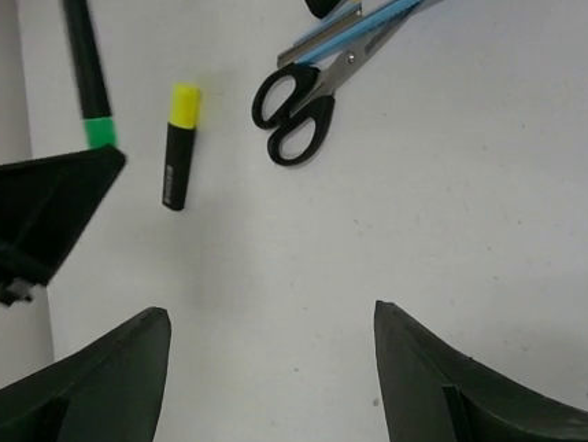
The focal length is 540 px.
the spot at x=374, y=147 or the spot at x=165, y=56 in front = spot at x=374, y=147
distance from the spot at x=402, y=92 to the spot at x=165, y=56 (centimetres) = 24
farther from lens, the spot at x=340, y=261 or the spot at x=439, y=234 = spot at x=340, y=261
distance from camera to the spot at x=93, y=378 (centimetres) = 9
